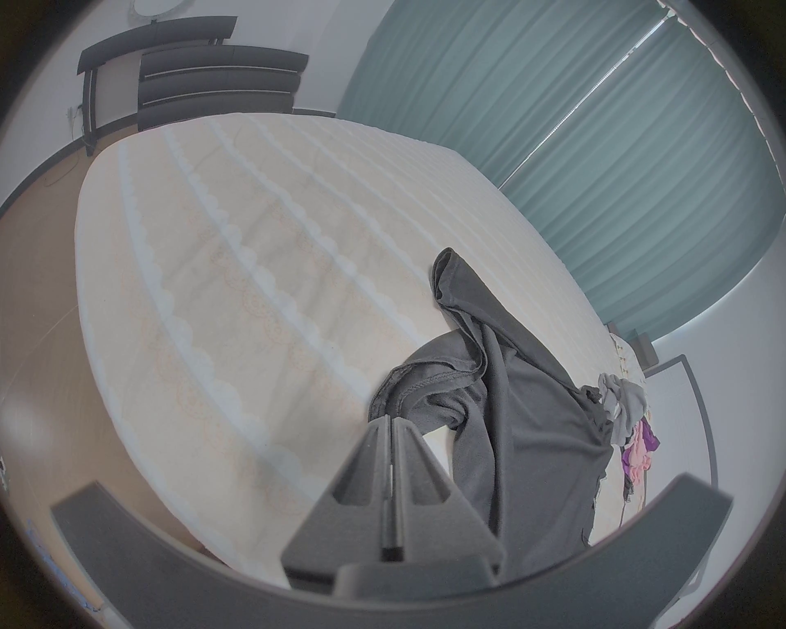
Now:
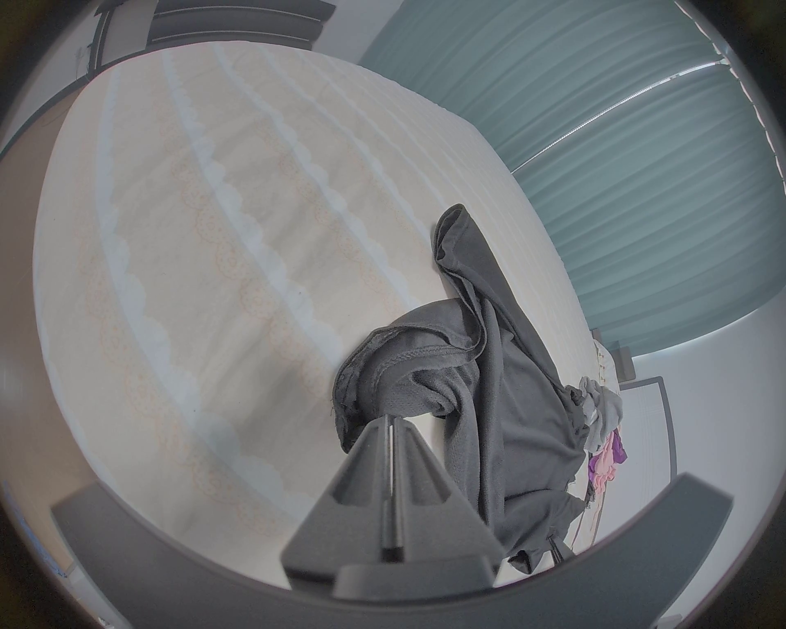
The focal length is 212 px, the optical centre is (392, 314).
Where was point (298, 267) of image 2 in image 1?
[328, 327]
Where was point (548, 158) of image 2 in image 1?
[531, 166]
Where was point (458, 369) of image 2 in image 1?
[466, 389]
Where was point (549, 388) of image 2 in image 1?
[563, 392]
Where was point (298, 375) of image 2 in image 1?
[340, 410]
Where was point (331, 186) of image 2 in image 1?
[341, 254]
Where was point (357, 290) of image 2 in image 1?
[375, 338]
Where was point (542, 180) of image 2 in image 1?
[529, 188]
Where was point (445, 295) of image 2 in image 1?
[447, 328]
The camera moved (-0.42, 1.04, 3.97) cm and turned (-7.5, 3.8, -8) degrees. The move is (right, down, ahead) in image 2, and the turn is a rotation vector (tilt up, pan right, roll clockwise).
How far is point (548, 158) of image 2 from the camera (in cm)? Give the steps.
In image 1: (531, 166)
Lens distortion: too large to triangulate
Depth by eye ≈ 94.2 cm
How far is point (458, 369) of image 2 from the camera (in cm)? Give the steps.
In image 1: (466, 389)
Lens distortion: small
Corrected for the turn = (466, 389) rotated by (7.5, -3.8, 8) degrees = (440, 366)
Shift in x = 440 - 458 = -18 px
Pixels from centre = 440 - 392 = 48 px
Depth = (focal length × move right - pixels from centre × move ahead) / shift = (212 × (-0.42) - 48 × 3.97) / (-18) = (-89.04 - 190.56) / (-18) = -279.6 / (-18) = 15.5 cm
